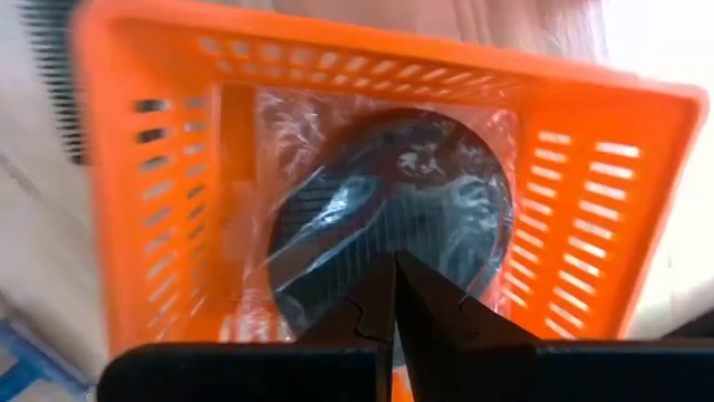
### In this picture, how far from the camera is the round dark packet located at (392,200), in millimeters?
128

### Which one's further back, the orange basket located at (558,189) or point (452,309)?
orange basket located at (558,189)

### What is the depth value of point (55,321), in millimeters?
143

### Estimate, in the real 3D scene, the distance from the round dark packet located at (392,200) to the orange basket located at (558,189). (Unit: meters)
0.069

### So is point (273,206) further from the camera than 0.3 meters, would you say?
Nope.

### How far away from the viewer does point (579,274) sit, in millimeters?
137

